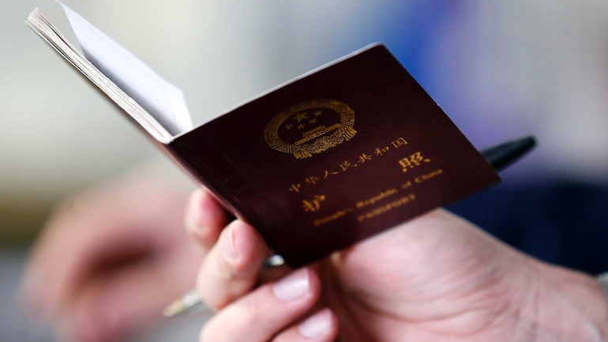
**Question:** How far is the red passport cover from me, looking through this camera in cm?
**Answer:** Estimated at 32.7 cm.

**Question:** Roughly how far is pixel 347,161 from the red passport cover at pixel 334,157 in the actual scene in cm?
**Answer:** I get 0.7 cm.

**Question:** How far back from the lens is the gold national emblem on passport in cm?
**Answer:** Roughly 31.1 cm.

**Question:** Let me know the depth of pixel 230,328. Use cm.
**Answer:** 40.0 cm from the camera.

